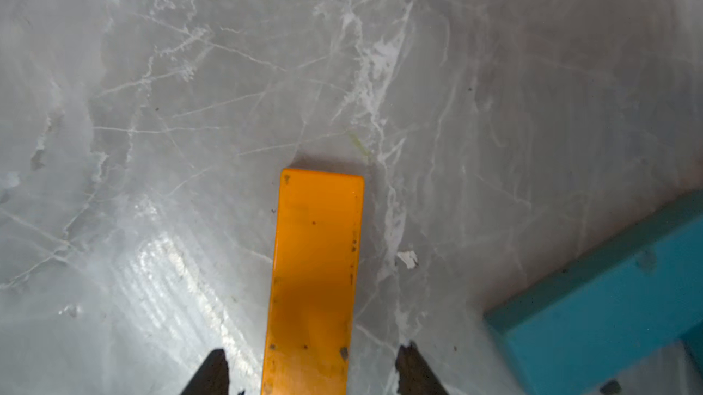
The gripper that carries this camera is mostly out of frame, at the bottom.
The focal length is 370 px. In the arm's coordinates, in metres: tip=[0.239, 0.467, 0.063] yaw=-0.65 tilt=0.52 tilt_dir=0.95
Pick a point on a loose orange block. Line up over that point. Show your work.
Loose orange block: at (312, 311)
Where the gripper would land: (318, 330)
Error right in the image ≈ -0.002 m
Error up in the image ≈ 0.006 m
Image right, in the arm's axes = (cos(yaw), sin(yaw)) = (cos(-0.65), sin(-0.65)) = (0.796, -0.605)
Image up, in the arm's axes = (-sin(yaw), cos(yaw)) = (0.605, 0.796)
Move = error right × image right + error up × image up = -0.002 × (0.796, -0.605) + 0.006 × (0.605, 0.796) = (0.002, 0.006) m
New position = tip + move = (0.239, 0.467) + (0.002, 0.006) = (0.241, 0.473) m
Length of the move = √(0.002² + 0.006²) = 0.006 m
Lined up to begin with (within 0.02 m)? 0.006 < 0.02, so yes
